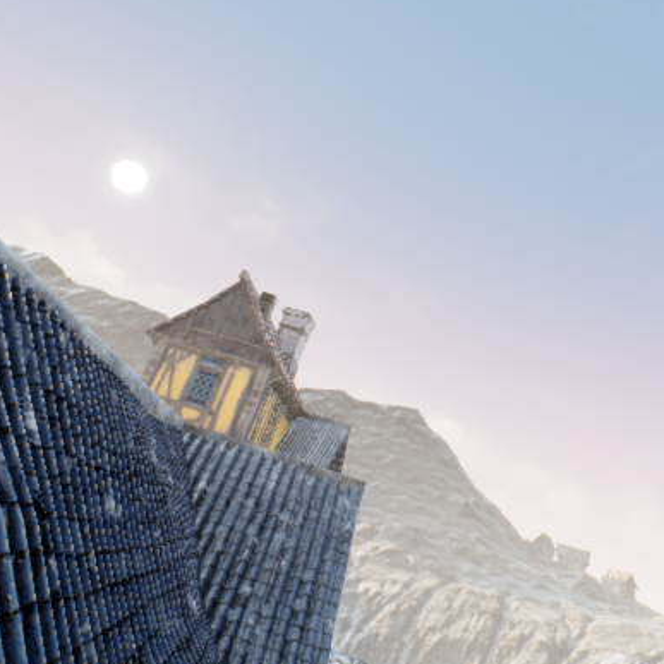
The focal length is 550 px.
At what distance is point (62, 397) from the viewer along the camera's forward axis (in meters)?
3.70

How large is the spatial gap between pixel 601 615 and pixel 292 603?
3437 inches

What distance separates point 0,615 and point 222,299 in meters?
18.8

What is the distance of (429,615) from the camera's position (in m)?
65.1

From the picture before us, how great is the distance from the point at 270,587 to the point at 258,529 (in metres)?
0.84

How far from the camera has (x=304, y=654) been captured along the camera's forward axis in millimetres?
6722

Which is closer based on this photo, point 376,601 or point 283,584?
point 283,584

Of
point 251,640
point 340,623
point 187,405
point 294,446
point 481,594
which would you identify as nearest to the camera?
point 251,640

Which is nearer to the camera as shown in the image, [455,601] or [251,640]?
[251,640]

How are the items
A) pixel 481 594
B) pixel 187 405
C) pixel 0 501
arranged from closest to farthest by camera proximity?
pixel 0 501
pixel 187 405
pixel 481 594

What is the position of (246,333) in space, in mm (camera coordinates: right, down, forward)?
(-2890, 68, 20081)

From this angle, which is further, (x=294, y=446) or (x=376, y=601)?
(x=376, y=601)

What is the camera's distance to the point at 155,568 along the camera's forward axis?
16.2ft

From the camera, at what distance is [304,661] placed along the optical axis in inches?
262

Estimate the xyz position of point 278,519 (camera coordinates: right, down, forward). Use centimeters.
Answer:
(-71, 272, 822)

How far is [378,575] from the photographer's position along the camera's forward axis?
241ft

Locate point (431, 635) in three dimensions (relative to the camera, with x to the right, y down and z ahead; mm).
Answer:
(11480, 33995, 61169)

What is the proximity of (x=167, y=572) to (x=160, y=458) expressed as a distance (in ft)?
4.94

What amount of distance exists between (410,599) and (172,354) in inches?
2374

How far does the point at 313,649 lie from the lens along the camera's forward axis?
678 centimetres

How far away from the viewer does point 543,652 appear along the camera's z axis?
192 ft

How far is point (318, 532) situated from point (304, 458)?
48.5 ft

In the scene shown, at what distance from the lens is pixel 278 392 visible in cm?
2085
